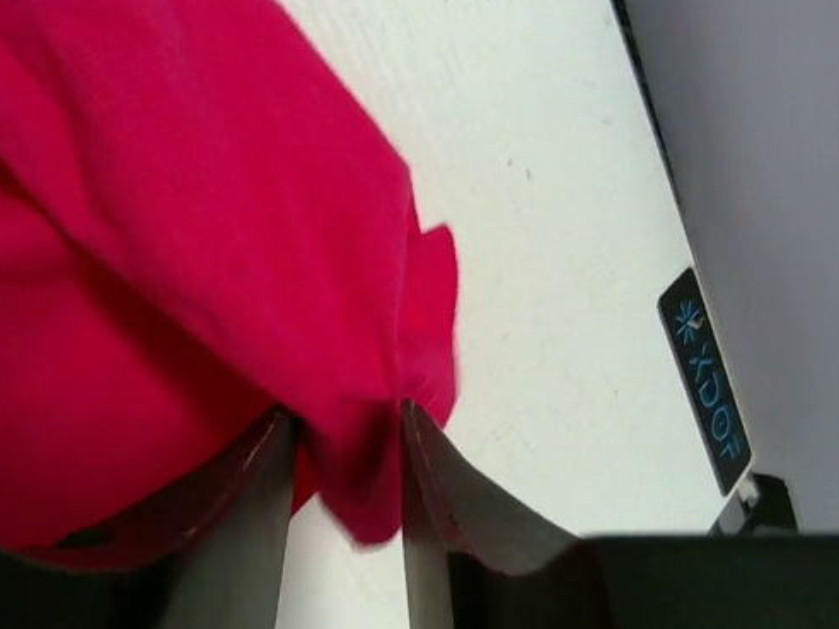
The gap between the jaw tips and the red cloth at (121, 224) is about 6.2 centimeters.
